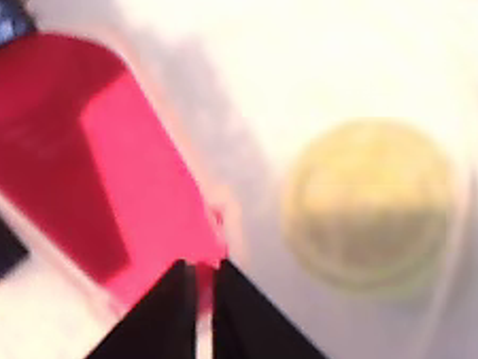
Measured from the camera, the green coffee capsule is 188mm away.
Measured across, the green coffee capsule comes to 32mm.
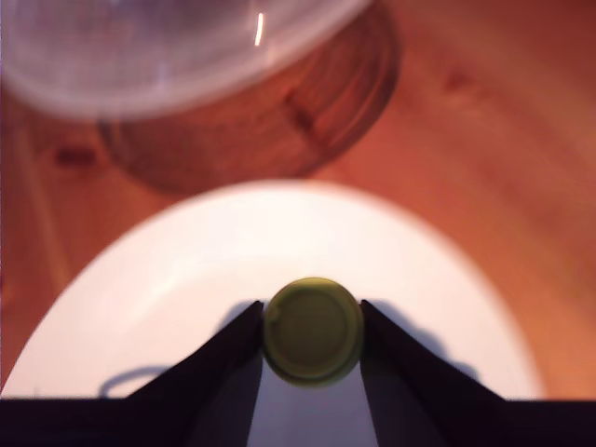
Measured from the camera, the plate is 192mm away.
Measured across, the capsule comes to 28mm.
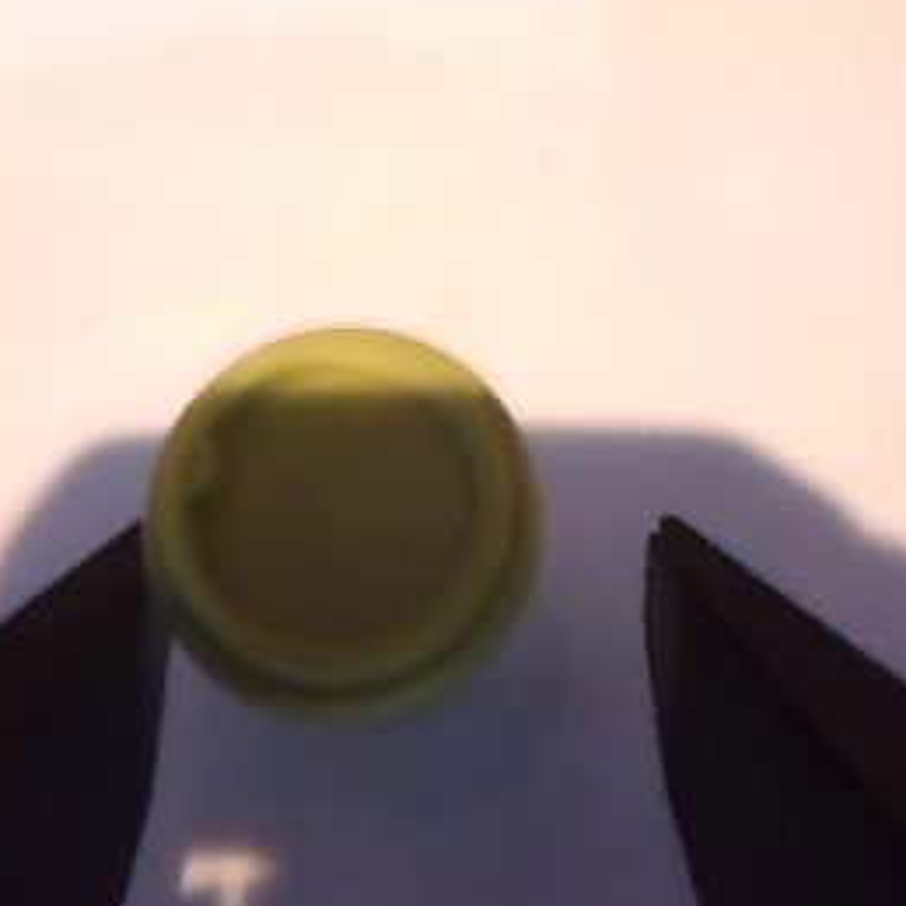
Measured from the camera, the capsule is 122mm away.
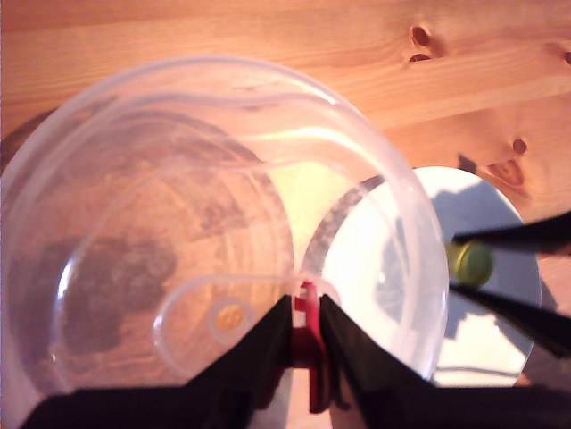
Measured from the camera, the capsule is 256mm away.
